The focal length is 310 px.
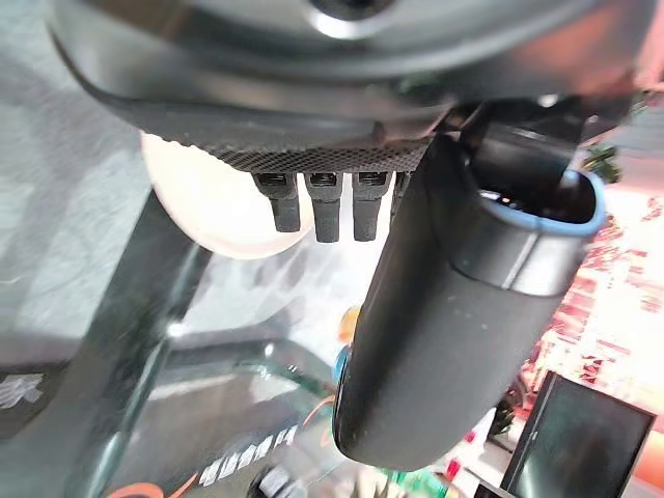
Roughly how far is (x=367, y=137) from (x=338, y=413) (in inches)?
3.02

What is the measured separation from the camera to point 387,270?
6.7cm

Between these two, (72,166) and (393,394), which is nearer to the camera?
(393,394)

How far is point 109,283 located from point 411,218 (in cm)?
26.6

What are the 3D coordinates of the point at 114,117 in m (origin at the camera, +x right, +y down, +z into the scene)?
(-0.151, -0.095, 0.205)

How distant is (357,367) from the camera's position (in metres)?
0.079

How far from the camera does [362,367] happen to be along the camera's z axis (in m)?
0.076

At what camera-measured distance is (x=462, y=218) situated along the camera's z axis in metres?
0.051

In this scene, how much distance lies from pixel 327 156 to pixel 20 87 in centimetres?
20.2

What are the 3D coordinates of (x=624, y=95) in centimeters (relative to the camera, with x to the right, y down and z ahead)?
(4.1, -2.5, 4.6)

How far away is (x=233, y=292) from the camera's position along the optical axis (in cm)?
34.2

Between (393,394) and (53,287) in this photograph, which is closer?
(393,394)

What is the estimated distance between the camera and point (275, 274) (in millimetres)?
383

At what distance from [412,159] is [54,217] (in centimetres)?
23.5

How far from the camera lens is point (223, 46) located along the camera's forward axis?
42 millimetres

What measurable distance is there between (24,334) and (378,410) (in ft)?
0.847

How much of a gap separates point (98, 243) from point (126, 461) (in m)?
0.220

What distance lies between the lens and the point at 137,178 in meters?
0.229

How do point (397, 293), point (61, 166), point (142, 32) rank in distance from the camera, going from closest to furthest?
point (142, 32) → point (397, 293) → point (61, 166)

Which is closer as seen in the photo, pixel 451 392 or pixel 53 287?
pixel 451 392

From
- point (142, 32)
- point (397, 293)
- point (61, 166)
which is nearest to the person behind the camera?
point (142, 32)

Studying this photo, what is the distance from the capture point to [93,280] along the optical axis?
0.232 m

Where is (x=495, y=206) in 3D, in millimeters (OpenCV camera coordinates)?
(23, -8, 48)
